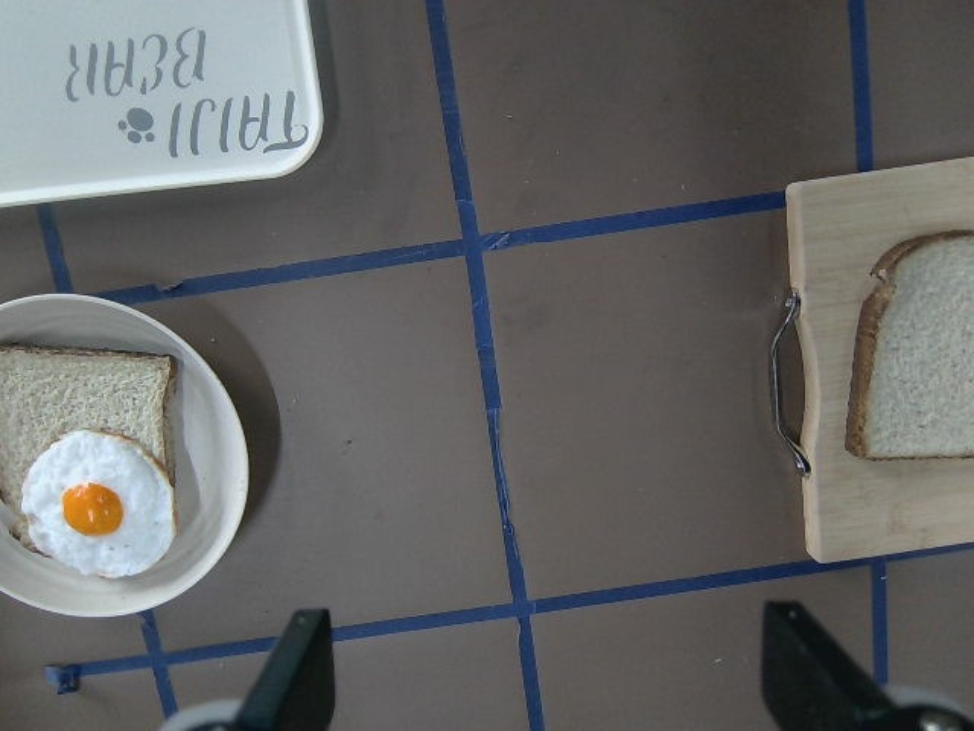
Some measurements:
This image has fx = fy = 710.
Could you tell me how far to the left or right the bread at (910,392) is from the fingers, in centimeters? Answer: Roughly 23.6 cm right for the bread at (910,392).
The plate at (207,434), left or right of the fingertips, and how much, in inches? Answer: 7.3 in left, roughly.
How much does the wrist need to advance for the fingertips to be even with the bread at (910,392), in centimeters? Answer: 26.1 cm along the approach axis.
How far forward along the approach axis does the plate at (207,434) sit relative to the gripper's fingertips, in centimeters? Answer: It's 27.2 cm.
